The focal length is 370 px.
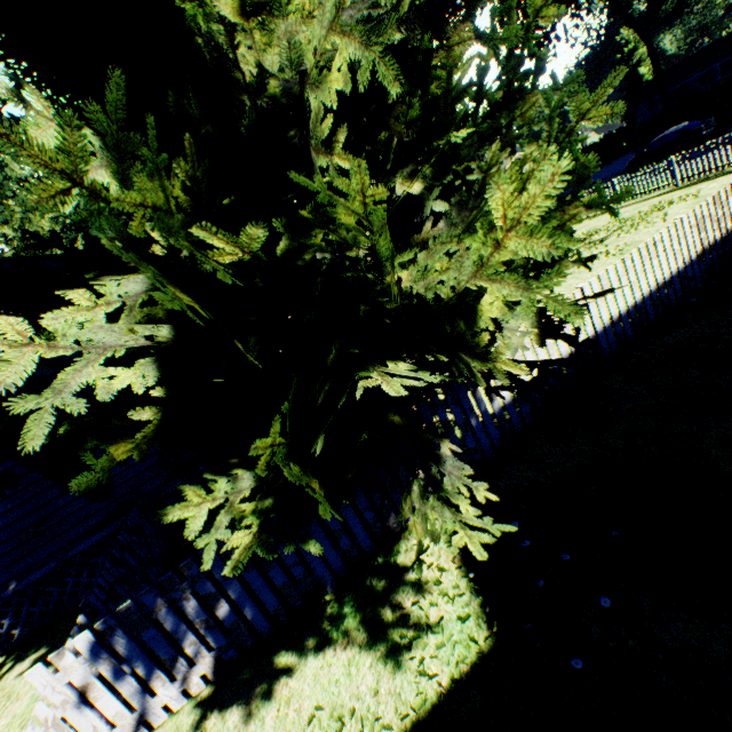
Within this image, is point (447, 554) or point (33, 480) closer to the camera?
point (447, 554)

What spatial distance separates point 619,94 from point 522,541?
4309 inches

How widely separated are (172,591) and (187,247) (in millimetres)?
3782

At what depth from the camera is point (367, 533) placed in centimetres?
489

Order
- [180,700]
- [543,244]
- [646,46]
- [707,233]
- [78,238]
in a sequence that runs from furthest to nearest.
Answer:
[78,238] → [646,46] → [707,233] → [180,700] → [543,244]

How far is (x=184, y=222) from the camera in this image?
2.44 meters

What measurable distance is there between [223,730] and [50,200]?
494 centimetres

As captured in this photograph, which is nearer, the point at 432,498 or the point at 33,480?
the point at 432,498

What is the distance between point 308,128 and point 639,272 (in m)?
6.15

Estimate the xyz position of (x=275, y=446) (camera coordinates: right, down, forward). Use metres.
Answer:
(-0.58, 0.51, 2.32)

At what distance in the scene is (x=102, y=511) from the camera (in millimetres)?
7668

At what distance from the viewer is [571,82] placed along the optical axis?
344 centimetres

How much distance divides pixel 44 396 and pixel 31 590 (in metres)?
7.95

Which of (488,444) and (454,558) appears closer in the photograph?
(454,558)

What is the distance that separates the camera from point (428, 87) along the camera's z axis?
320cm

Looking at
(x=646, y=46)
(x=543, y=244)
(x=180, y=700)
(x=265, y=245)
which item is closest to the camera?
(x=543, y=244)

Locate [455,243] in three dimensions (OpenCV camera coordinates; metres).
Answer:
(0.60, -0.83, 2.46)

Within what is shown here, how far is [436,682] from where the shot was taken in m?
3.23

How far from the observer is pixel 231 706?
394 centimetres

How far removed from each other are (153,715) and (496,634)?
386cm

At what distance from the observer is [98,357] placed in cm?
279

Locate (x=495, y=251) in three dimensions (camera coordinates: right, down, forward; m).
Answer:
(0.84, -0.74, 2.36)

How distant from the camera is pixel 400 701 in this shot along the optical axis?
3.23 metres
